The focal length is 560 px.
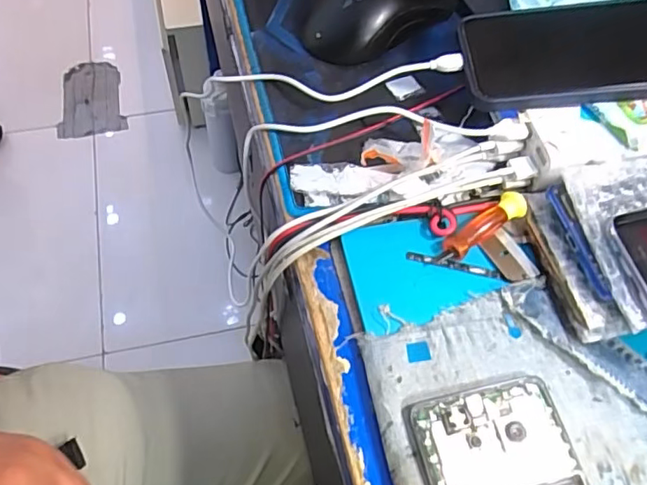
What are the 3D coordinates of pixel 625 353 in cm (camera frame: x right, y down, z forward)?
(16.2, 5.9, 31.1)

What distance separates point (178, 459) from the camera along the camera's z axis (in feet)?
1.626

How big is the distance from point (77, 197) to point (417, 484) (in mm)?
1291

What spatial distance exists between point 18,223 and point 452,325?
1.346 m

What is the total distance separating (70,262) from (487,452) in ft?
4.204

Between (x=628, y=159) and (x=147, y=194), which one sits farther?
(x=147, y=194)

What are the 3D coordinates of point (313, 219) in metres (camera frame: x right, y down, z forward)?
(-0.006, -0.014, 0.344)

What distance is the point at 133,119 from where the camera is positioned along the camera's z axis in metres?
1.405

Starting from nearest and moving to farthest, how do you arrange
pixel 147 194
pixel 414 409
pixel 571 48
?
pixel 414 409 → pixel 571 48 → pixel 147 194

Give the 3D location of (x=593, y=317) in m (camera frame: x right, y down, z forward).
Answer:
(0.143, 0.040, 0.305)

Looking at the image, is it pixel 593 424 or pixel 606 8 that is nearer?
pixel 593 424

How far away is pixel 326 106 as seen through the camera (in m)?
0.378

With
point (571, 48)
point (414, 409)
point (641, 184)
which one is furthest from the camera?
point (571, 48)

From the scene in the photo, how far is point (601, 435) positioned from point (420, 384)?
0.093 metres

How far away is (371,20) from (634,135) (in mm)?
195

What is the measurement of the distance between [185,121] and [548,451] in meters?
1.262

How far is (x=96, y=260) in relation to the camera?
1.353 m

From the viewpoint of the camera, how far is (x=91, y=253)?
4.423ft

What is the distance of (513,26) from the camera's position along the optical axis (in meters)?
0.370

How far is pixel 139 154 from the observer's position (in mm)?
1433

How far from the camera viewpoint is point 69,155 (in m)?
1.376

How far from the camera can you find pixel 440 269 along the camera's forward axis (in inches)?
12.92
